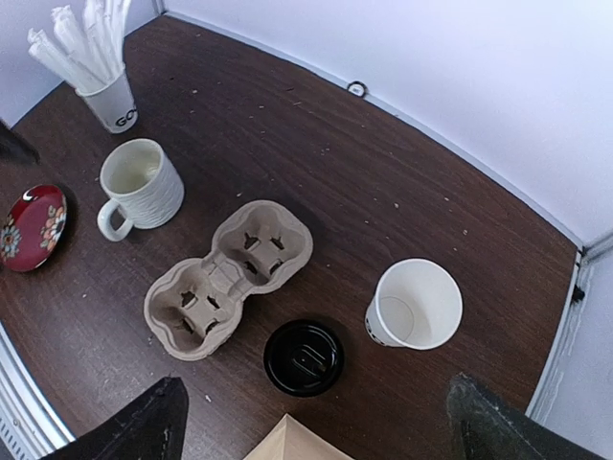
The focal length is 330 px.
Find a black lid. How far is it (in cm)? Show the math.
Position in the image: (303, 354)
Edge pixels: (264, 358), (343, 358)
Apparent size = 343 - 264 = 79 px
Actual size ~ 8.7 cm
Depth = focal length * actual size / apparent size = 330 * 8.7 / 79 = 36.3 cm
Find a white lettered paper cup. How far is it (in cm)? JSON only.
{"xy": [405, 294], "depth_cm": 32.6}
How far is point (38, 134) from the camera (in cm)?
49.0
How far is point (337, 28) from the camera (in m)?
0.51
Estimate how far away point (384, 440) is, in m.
0.32
